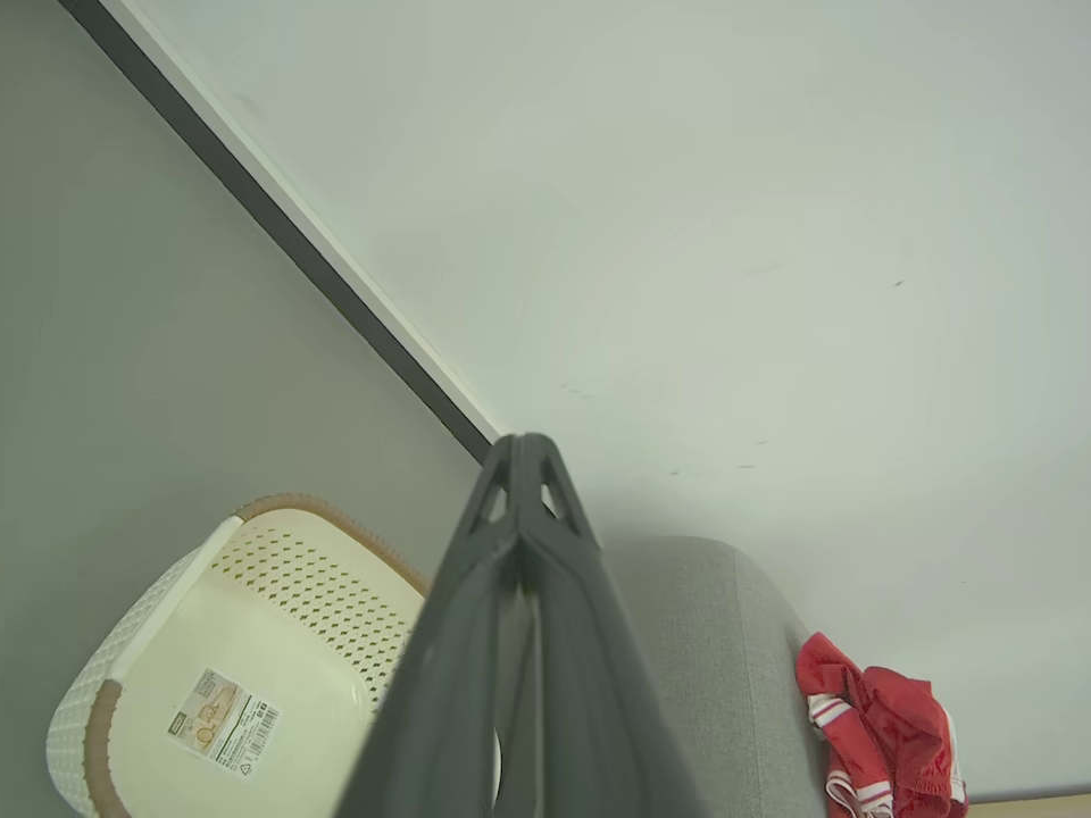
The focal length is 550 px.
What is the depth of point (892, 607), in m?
0.88
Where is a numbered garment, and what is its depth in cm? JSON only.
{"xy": [218, 708], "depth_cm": 44.5}
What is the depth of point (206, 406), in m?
0.53
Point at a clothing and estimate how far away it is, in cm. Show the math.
Position in the image: (880, 717)
Edge pixels: (828, 740), (945, 711)
Apparent size = √((945 − 828)² + (740 − 711)²) = 121 px
True size ≈ 10.8 cm
Distance from the camera = focal length × true size / apparent size = 550 × 10.8 / 121 = 49.1 cm
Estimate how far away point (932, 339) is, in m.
0.60
